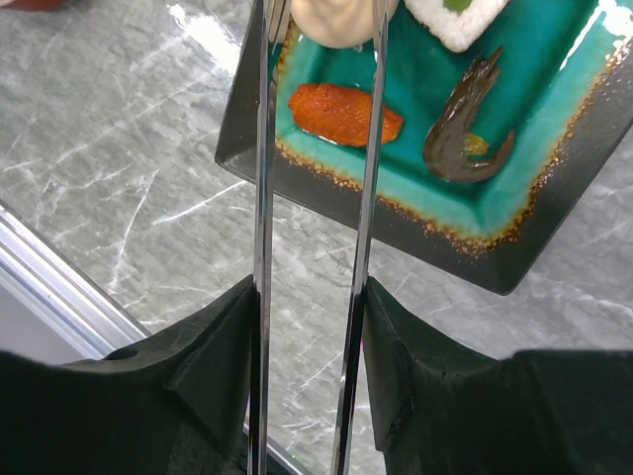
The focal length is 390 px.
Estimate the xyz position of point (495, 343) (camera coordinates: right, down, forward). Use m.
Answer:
(0.125, 0.079, 0.283)

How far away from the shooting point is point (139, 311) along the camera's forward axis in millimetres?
368

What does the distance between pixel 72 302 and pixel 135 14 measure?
28.1 cm

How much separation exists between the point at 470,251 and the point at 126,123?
26.4cm

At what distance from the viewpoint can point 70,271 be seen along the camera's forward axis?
372mm

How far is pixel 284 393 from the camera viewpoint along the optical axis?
35.8cm

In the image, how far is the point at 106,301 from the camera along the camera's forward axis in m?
0.375

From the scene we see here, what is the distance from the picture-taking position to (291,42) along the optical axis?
0.734 ft

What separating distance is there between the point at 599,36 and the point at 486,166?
0.079 metres

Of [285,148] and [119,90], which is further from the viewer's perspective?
[119,90]

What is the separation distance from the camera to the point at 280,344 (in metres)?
0.337

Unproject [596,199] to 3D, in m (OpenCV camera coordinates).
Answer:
(0.162, -0.022, 0.229)

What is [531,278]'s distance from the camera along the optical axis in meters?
0.257

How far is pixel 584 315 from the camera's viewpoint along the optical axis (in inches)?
10.13

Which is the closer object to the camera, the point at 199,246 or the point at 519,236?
the point at 519,236

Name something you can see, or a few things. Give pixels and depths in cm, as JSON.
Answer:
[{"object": "white cube", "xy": [457, 20], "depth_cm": 18.5}]

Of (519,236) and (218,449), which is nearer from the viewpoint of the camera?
(218,449)

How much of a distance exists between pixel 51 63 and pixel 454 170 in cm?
30.3
